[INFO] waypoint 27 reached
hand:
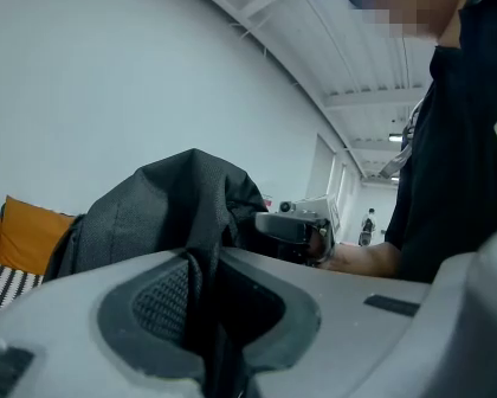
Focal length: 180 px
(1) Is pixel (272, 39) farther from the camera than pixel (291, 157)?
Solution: No
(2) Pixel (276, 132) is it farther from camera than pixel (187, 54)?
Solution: Yes
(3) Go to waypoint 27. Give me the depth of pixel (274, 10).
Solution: ~4 ft
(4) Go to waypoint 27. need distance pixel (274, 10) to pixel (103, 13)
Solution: ~5 ft
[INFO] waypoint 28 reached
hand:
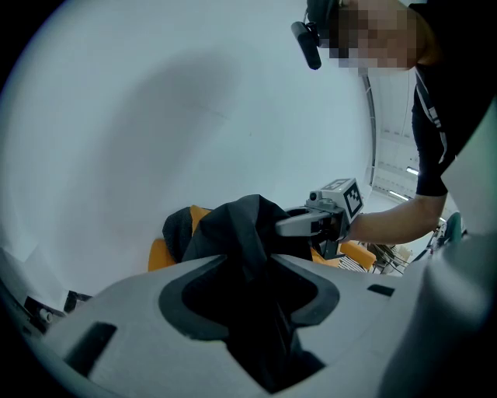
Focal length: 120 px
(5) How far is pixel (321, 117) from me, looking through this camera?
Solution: ~2 ft
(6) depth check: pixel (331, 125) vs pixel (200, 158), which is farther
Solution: Pixel (331, 125)
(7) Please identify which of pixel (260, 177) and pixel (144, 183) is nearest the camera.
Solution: Pixel (144, 183)
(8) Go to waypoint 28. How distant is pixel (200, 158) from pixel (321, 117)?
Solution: ~2 ft
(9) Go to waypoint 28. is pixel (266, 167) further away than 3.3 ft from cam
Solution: No
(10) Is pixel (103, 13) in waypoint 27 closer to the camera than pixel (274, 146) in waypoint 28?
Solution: No
